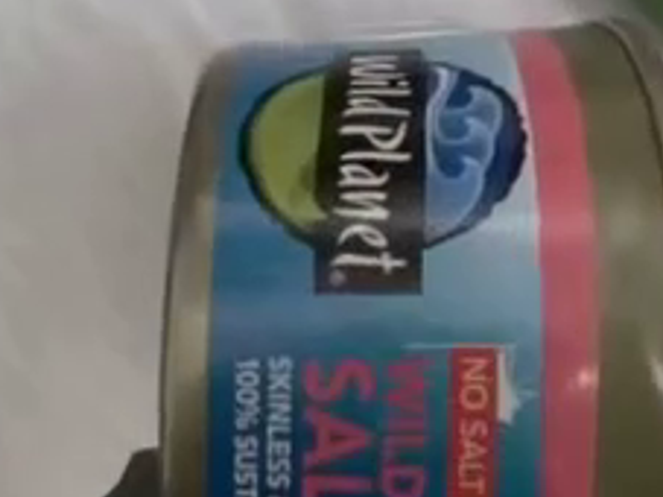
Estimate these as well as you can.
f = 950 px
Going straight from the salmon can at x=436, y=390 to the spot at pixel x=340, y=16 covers 3.5 inches.
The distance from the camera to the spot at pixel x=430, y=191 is 3.1 inches.
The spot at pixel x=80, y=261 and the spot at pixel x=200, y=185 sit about 3.0 inches from each other.
